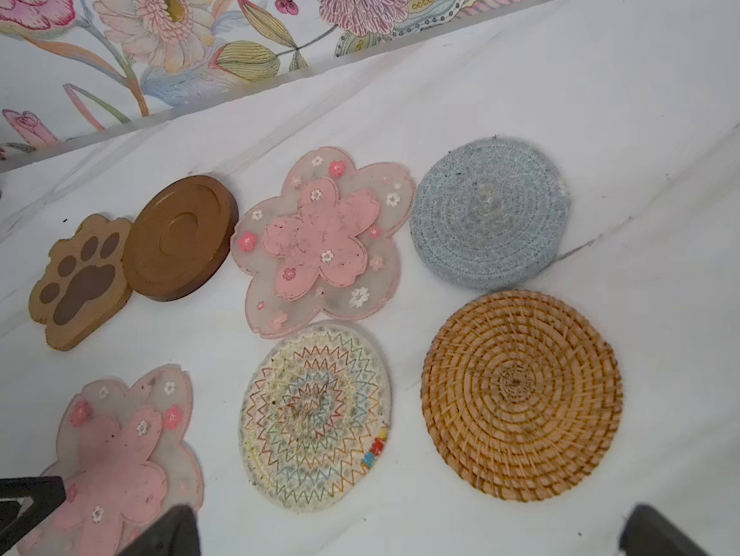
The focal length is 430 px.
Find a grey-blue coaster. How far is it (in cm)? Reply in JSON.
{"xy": [488, 217], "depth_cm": 28.3}
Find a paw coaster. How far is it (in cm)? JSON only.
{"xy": [81, 292], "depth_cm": 38.4}
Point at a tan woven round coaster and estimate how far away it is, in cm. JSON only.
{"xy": [522, 389], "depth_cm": 23.7}
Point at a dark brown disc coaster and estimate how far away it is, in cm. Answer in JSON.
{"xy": [175, 254], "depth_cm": 36.2}
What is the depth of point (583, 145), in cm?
28.8
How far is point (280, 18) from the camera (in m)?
0.415
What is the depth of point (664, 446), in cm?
21.0
